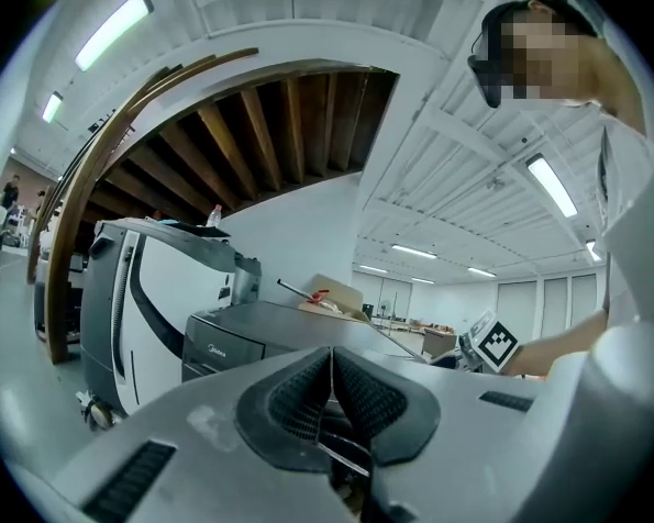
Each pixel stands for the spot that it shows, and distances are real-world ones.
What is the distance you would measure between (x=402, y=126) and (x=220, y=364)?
68.87 inches

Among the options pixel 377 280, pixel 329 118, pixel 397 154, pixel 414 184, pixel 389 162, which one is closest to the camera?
pixel 329 118

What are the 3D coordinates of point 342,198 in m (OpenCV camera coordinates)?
(0.181, -0.748, 1.891)

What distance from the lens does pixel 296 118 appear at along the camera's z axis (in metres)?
0.99

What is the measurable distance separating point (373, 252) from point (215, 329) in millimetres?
4273

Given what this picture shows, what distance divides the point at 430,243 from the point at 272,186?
342.0 cm

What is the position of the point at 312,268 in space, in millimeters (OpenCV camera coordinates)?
(-151, 76, 1747)

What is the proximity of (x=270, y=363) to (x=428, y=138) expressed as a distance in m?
2.01

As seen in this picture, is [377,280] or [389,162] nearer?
[389,162]

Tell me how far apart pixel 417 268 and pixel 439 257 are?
775 mm

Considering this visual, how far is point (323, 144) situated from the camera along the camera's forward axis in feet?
4.33

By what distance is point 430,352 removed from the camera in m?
3.32

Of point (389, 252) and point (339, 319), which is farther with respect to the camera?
point (389, 252)

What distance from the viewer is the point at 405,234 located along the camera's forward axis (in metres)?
3.35

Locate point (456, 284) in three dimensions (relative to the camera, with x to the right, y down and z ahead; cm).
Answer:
(422.7, 71.1, 458.9)

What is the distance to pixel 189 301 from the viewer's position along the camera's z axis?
1.602 ft

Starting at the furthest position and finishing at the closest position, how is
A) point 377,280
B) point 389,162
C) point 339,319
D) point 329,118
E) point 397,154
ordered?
point 377,280, point 389,162, point 397,154, point 329,118, point 339,319

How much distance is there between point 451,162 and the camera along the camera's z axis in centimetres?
141.3

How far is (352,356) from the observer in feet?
0.30

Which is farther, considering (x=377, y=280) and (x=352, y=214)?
(x=377, y=280)

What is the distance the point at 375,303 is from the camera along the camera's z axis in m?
4.84

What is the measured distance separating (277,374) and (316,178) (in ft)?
6.49

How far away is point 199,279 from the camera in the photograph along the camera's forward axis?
53.4cm
